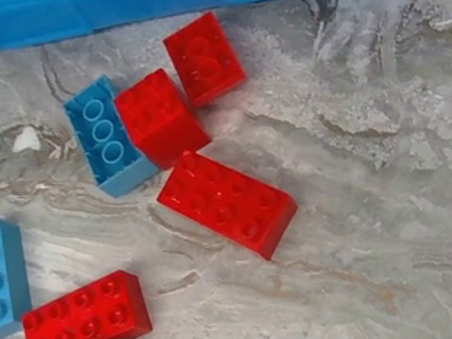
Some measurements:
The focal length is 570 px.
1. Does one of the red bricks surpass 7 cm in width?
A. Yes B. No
B.
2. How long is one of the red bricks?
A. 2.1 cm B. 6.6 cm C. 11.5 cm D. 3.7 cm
B.
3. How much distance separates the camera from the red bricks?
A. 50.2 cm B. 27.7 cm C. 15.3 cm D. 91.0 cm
B.
